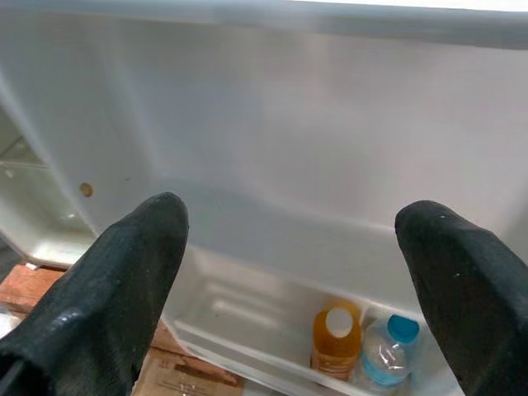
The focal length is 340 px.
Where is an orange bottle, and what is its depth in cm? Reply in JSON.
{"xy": [336, 340], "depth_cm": 40.1}
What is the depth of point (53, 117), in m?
0.238
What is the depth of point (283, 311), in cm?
49.1
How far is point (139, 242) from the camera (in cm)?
6.9
